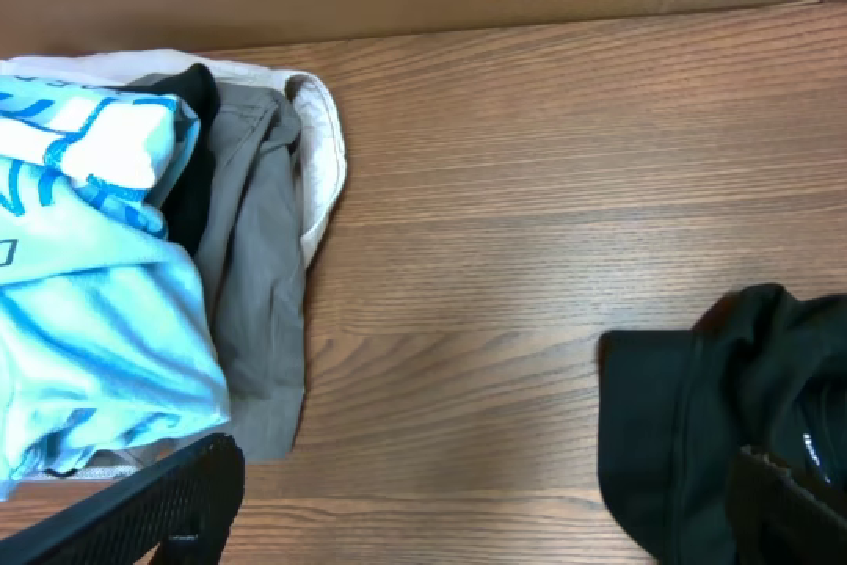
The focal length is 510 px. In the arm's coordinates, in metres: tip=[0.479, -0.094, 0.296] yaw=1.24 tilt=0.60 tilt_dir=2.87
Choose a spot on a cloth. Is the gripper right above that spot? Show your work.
Cloth: pixel (104, 374)
Going straight down, the gripper lands at: (500, 384)
Error right in the image ≈ -0.183 m
Error up in the image ≈ 0.010 m
Image right, in the arm's axes = (cos(yaw), sin(yaw)) = (cos(1.24), sin(1.24)) = (0.325, 0.946)
Image up, in the arm's axes = (-sin(yaw), cos(yaw)) = (-0.946, 0.325)
Move = error right × image right + error up × image up = -0.183 × (0.325, 0.946) + 0.010 × (-0.946, 0.325) = (-0.069, -0.170) m
New position = tip + move = (0.479, -0.094) + (-0.069, -0.170) = (0.410, -0.264) m
Distance to move = √((-0.069)² + (-0.170)²) = 0.183 m
Lined up (within 0.02 m)? 0.183 ≥ 0.02, so no
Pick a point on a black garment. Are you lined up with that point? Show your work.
Black garment: pixel (839, 379)
Going straight down, the gripper lands at: (500, 384)
Error right in the image ≈ 0.235 m
Error up in the image ≈ 0.009 m
Image right, in the arm's axes = (cos(yaw), sin(yaw)) = (cos(1.24), sin(1.24)) = (0.325, 0.946)
Image up, in the arm's axes = (-sin(yaw), cos(yaw)) = (-0.946, 0.325)
Move = error right × image right + error up × image up = 0.235 × (0.325, 0.946) + 0.009 × (-0.946, 0.325) = (0.068, 0.225) m
New position = tip + move = (0.479, -0.094) + (0.068, 0.225) = (0.547, 0.131) m
Distance to move = √(0.068² + 0.225²) = 0.235 m
Lined up (within 0.02 m)? 0.235 ≥ 0.02, so no
